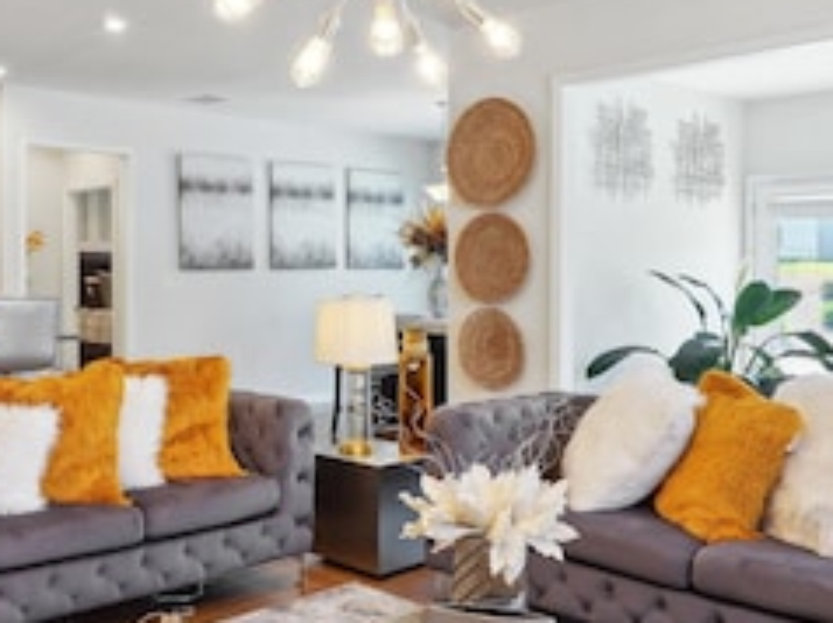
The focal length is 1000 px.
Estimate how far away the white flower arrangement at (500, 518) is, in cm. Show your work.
Edge pixels: (403, 531), (576, 531)
Actual size ≈ 38.5 cm
Size in the image = 576 - 403 = 173 px
Distance from the camera = focal length · actual size / size in the image = 1000 · 38.5 / 173 = 222.5 cm
